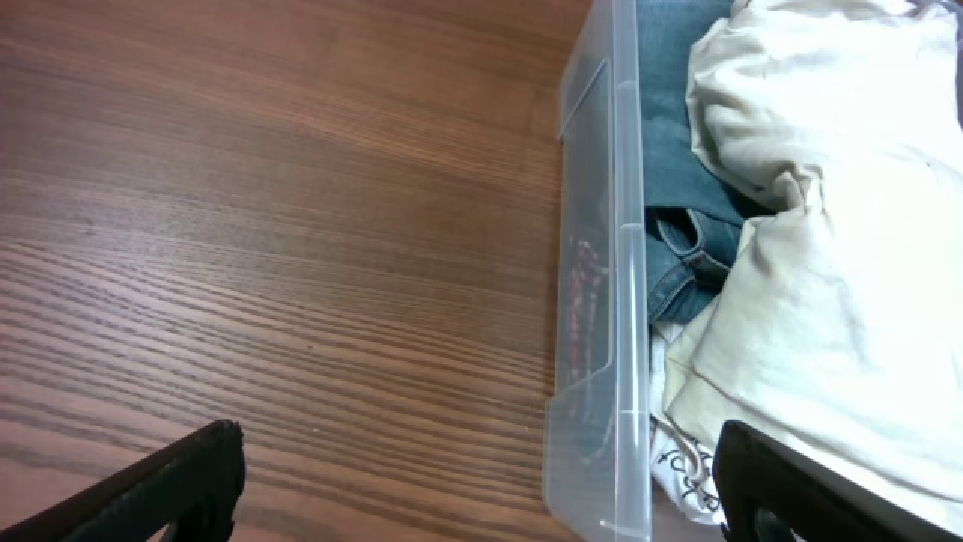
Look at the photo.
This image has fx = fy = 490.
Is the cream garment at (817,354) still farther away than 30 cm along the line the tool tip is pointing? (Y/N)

N.

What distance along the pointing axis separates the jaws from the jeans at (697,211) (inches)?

Around 7.5 in to go.

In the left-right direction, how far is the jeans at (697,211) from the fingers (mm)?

Roughly 121 mm to the right for the jeans at (697,211).

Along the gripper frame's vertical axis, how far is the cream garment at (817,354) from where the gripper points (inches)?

In the gripper's own frame, the vertical correction needed to align with the cream garment at (817,354) is 2.3 in down.

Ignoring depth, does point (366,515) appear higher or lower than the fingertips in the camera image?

Point (366,515) is lower in the camera image.

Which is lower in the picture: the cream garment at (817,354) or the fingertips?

In the picture, the fingertips appear lower than the cream garment at (817,354).

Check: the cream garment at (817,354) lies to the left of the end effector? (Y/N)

N.

